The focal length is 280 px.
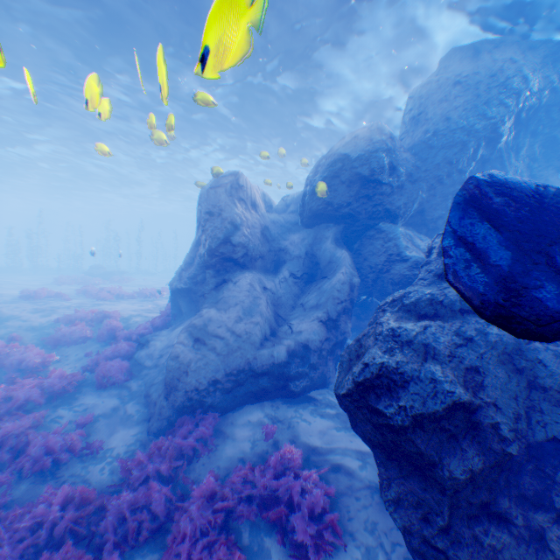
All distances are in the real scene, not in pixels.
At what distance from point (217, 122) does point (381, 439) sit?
70.8ft

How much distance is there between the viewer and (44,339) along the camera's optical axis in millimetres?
11977

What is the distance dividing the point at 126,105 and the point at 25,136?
13.4 metres

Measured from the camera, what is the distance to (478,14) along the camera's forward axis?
10438 mm

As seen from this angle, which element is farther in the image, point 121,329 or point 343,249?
point 121,329

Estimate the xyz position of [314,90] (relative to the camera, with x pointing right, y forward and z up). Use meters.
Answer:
(1.92, 15.55, 10.52)

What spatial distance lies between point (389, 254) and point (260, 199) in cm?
608

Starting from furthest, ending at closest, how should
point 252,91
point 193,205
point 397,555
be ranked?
point 193,205 > point 252,91 > point 397,555

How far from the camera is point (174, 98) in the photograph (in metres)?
17.0

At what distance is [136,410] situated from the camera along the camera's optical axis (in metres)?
8.28

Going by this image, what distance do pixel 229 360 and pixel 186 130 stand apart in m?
20.0

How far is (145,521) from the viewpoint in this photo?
17.8 ft

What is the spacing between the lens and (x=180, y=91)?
16.3 m

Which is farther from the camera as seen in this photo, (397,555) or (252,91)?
(252,91)

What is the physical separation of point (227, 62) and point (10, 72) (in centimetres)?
2259

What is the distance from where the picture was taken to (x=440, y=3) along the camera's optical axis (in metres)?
10.1

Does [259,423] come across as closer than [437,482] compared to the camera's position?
No

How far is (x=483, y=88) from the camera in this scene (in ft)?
35.9

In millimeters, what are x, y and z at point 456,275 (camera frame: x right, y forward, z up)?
(1671, 2654, 46)

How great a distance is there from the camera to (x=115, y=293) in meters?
19.3

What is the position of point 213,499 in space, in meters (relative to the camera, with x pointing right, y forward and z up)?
(-1.33, 5.64, -4.42)

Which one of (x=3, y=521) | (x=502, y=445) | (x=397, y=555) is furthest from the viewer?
(x=3, y=521)

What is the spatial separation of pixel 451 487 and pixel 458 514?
44 centimetres
